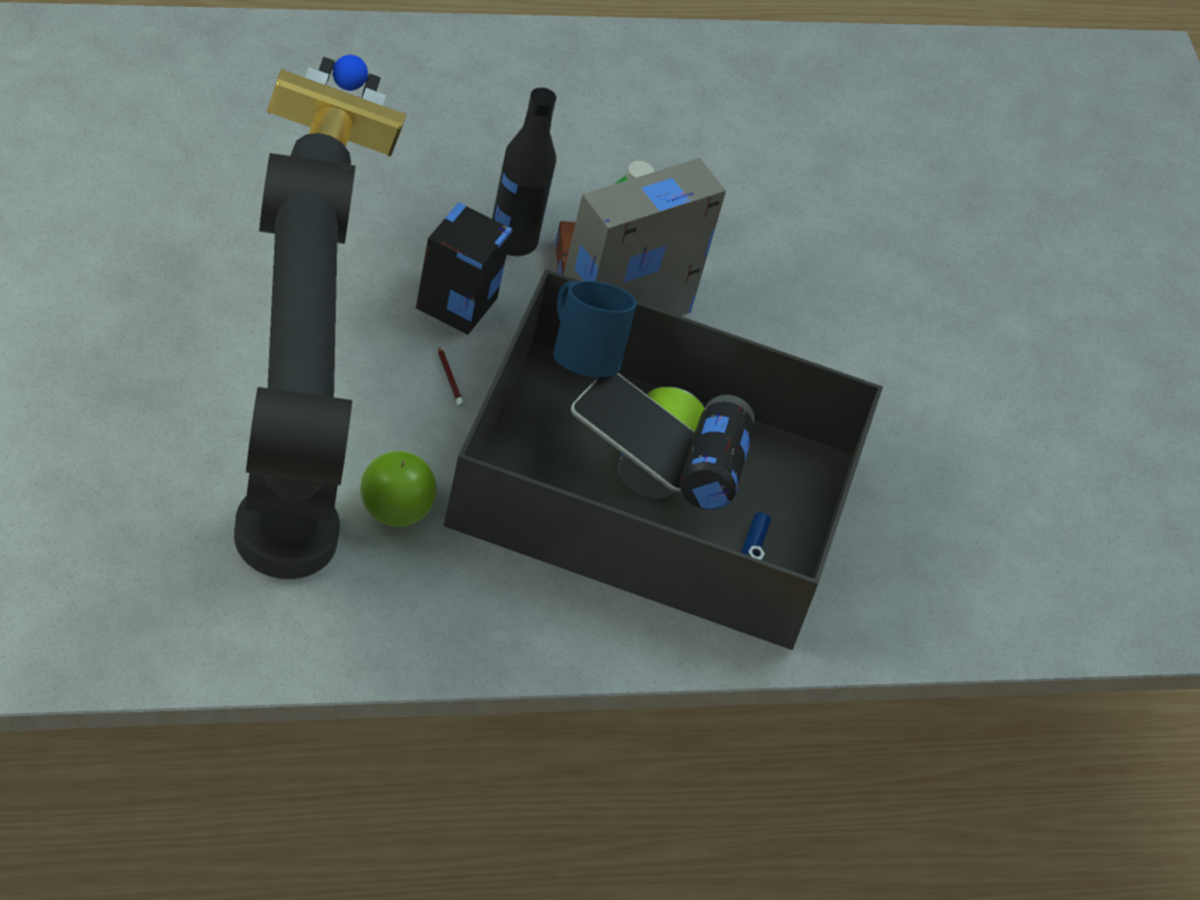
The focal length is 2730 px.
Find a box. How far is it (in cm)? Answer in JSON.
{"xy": [463, 268], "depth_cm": 307.4}
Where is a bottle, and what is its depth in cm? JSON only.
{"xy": [527, 175], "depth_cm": 313.7}
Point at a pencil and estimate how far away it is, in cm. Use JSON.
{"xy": [450, 377], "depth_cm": 309.1}
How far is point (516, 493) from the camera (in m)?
2.887
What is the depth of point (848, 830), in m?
3.611
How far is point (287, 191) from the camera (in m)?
2.841
